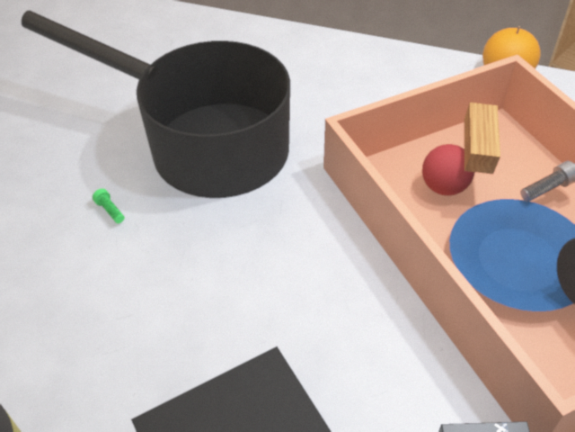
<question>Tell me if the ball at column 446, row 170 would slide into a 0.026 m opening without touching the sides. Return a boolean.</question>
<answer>false</answer>
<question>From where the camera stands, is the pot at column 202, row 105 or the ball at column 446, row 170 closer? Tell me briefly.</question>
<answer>Closer: the ball</answer>
